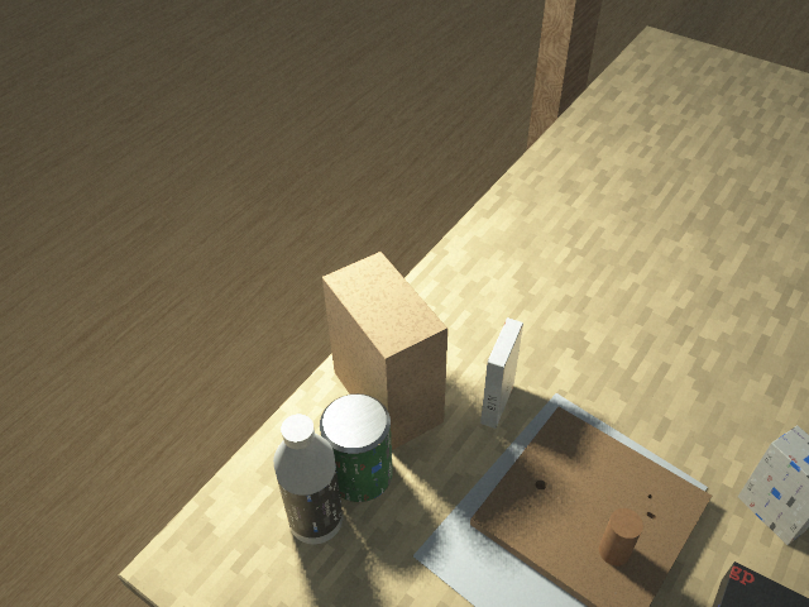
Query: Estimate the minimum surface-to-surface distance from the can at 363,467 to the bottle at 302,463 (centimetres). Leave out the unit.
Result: 0.5
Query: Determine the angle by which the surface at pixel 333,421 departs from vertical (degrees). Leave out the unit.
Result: 90
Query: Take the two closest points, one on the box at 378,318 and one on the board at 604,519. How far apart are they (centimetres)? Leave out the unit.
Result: 10.0
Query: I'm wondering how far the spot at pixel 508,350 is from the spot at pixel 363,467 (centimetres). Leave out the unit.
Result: 20.2
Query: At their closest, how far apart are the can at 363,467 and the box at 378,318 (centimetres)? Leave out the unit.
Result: 0.8
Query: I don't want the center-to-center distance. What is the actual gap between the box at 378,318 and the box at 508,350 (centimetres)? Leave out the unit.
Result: 4.4
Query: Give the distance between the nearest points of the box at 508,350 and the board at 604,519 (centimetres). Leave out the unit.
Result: 4.6
